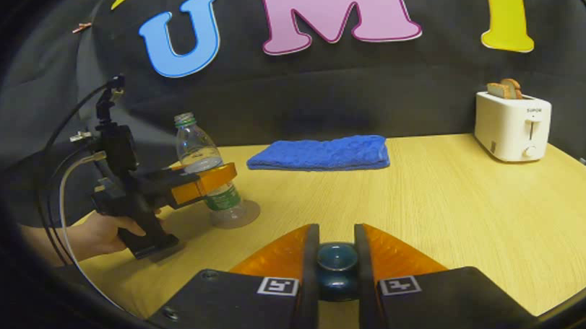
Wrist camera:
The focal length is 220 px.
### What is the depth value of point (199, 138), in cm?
~28.6 cm

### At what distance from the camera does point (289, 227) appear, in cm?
~32.7 cm

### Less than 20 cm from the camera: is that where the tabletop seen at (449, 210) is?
No

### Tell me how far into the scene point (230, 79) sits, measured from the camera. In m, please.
~0.531 m

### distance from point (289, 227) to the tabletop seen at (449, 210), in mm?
~251 mm

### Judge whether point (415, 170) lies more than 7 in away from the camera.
Yes

